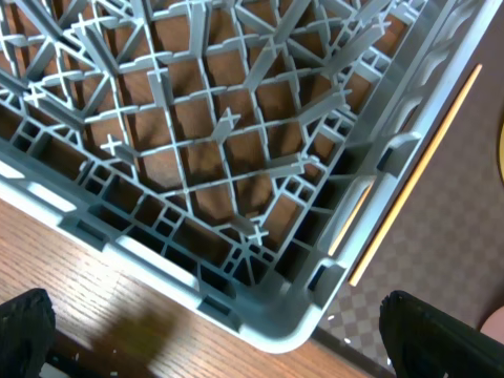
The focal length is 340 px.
The dish rack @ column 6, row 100: how far in front of the fingers, along the direction the hand points?
(A) 20 cm
(B) 11 cm
A
How big a vertical shift, in the gripper's frame, aims the gripper at the dish rack? No need to be exact.
Up: 2 cm
how much to nudge the hand left or right for the dish rack
(A) right: 17 cm
(B) left: 17 cm
B
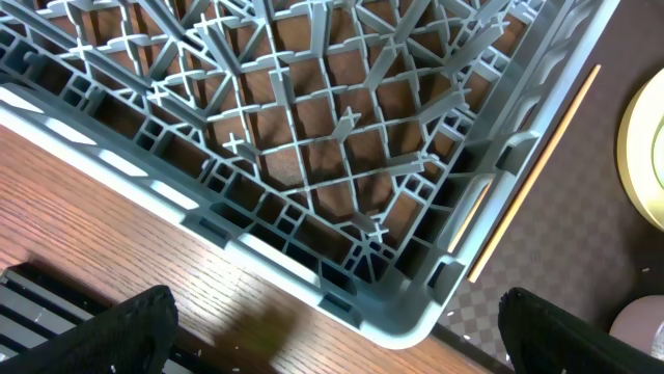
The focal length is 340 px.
The dish rack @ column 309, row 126: how far in front of the fingers, along the direction the hand points?
(A) 7 cm
(B) 4 cm
(C) 13 cm
(D) 22 cm
D
how much to nudge the hand left or right for the dish rack
(A) left: 2 cm
(B) right: 2 cm
A
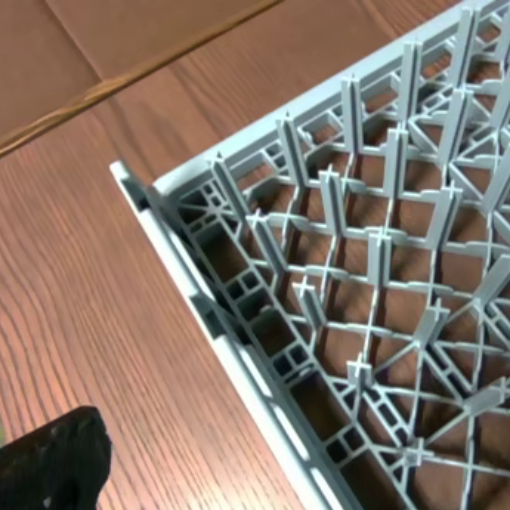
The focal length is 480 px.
The dish rack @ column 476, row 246: how far in front of the fingers, along the direction the hand points?
(A) 14 cm
(B) 25 cm
B
how much to nudge the hand left or right for the dish rack
(A) right: 11 cm
(B) left: 11 cm
A
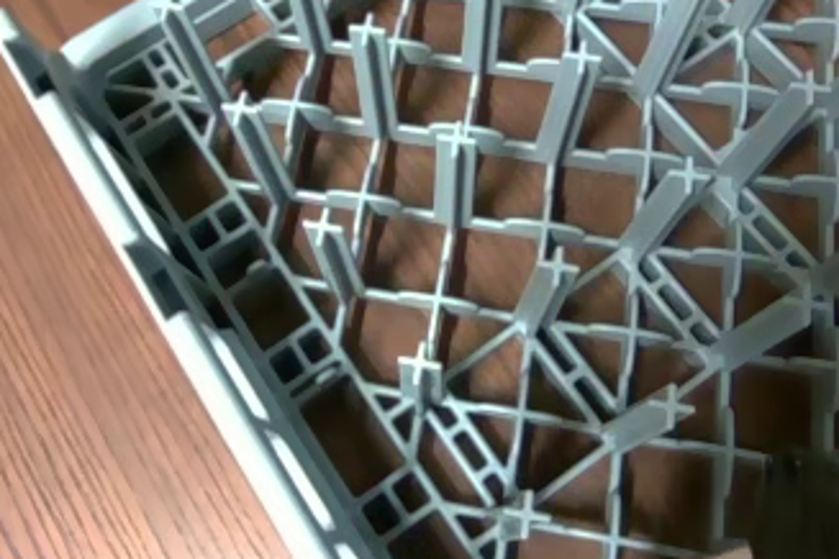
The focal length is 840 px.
The dish rack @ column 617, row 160: how far in front of the fingers, along the direction the hand points?
(A) 26 cm
(B) 50 cm
A
how much to nudge the hand left or right for the dish rack
(A) right: 11 cm
(B) left: 11 cm
A
